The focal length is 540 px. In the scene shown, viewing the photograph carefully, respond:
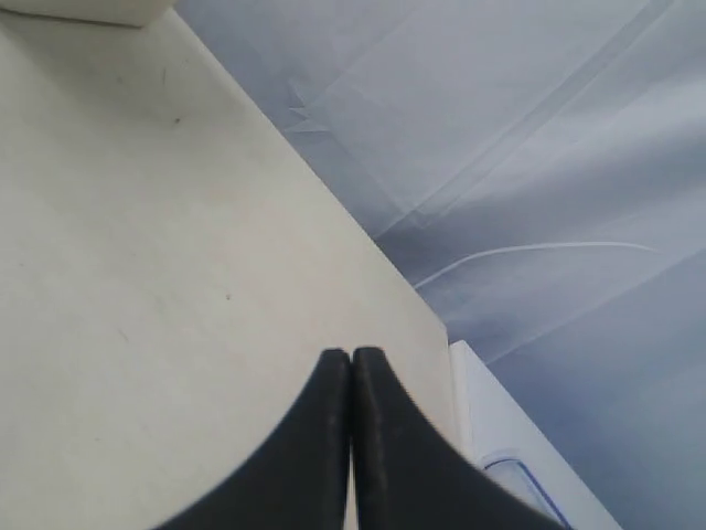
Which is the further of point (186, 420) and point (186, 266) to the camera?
point (186, 266)

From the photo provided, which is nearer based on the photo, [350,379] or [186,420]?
[350,379]

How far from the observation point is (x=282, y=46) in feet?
2.449

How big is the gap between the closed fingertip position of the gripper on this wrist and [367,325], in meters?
0.468

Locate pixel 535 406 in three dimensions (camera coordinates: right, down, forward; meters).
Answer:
(0.324, 0.290, 0.965)

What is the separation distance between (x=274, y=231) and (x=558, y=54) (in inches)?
17.06

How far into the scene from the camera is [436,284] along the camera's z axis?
0.897m

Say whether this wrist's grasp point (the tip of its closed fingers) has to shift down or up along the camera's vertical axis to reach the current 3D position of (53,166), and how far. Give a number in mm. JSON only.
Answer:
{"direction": "up", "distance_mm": 80}

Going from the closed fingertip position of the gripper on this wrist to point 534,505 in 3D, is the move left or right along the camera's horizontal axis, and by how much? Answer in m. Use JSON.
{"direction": "right", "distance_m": 0.215}

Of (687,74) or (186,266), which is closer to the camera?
(186,266)

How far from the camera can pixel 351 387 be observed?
0.319 feet

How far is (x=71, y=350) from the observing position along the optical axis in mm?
285

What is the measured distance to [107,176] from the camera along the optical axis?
381 millimetres

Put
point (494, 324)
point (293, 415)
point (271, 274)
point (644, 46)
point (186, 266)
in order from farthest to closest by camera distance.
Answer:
point (494, 324) > point (644, 46) > point (271, 274) > point (186, 266) > point (293, 415)

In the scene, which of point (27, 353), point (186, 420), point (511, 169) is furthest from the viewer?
point (511, 169)

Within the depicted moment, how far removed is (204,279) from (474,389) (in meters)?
0.435

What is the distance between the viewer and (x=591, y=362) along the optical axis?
899mm

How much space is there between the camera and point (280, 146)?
663 mm

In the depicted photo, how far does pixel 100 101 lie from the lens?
42.2cm

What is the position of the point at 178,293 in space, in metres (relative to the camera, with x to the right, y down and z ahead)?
(-0.118, 0.035, 0.373)

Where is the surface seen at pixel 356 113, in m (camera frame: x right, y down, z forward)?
(0.008, -0.183, 0.772)

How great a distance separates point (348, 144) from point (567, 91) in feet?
0.990

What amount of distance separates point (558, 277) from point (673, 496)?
0.522 meters

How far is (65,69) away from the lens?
407 millimetres

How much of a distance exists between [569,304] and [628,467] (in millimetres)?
382

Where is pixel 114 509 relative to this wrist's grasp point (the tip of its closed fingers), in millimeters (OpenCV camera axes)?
(-111, 93, 137)

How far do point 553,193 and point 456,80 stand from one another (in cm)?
21.3
